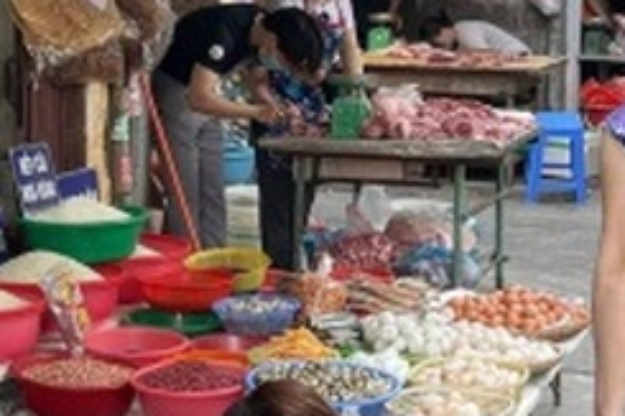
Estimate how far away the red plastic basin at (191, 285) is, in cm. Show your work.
Opposite edges: (139, 287), (232, 287)
Real span ≈ 34.2 cm
Span in pixels = 232 - 139 = 93 px
Focal length ≈ 2100 px
Distance = focal length · real span / span in pixels = 2100 · 34.2 / 93 = 772.3 cm
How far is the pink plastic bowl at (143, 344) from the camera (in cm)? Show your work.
Opposite edges: (88, 337), (185, 348)
Real span ≈ 33.7 cm
Span in pixels = √((185 - 88)² + (348 - 337)²) = 98 px
Distance = focal length · real span / span in pixels = 2100 · 33.7 / 98 = 722.1 cm
